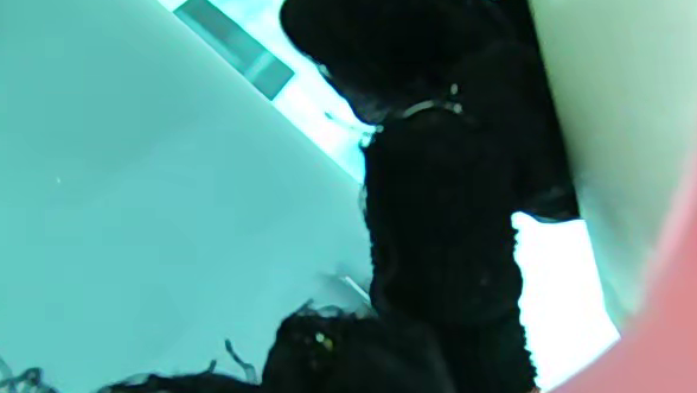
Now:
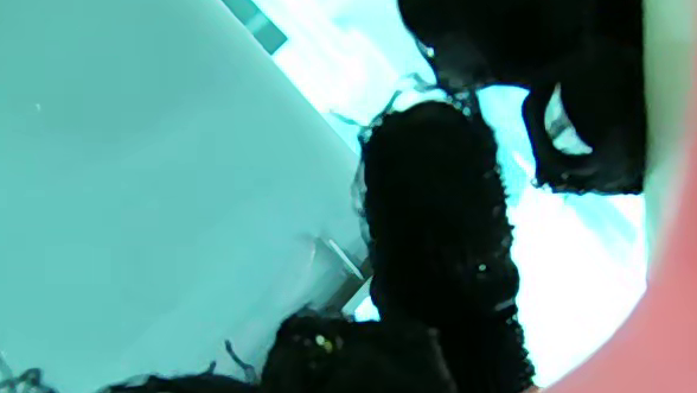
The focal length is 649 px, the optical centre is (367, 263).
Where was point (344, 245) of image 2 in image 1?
[358, 278]
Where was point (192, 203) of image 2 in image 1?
[205, 249]
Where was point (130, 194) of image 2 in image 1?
[145, 246]
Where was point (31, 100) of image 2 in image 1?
[44, 168]
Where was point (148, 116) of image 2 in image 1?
[156, 171]
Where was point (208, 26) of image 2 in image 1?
[205, 79]
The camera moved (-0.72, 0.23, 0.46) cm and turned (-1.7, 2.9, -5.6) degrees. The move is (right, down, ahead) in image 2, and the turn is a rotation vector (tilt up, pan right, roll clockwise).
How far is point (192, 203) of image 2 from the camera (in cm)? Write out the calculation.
In image 1: (205, 249)
Lens distortion: small
With the camera's turn undone = (205, 249) rotated by (1.7, -2.9, 5.6) degrees = (173, 212)
Shift in x = 173 - 192 = -19 px
Pixels from centre = 173 - 367 = -194 px
Depth = (focal length * move right - pixels from centre * move ahead) / shift = (649 * (-0.72) - (-194) * 0.46) / (-19) = (-467.28 - (-89.24)) / (-19) = -378.04 / (-19) = 19.9 cm
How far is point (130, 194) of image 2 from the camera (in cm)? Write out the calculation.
In image 1: (145, 246)
Lens distortion: small
With the camera's turn undone = (145, 246) rotated by (1.7, -2.9, 5.6) degrees = (111, 203)
Shift in x = 111 - 130 = -19 px
Pixels from centre = 111 - 367 = -256 px
Depth = (focal length * move right - pixels from centre * move ahead) / shift = (649 * (-0.72) - (-256) * 0.46) / (-19) = (-467.28 - (-117.76)) / (-19) = -349.52 / (-19) = 18.4 cm
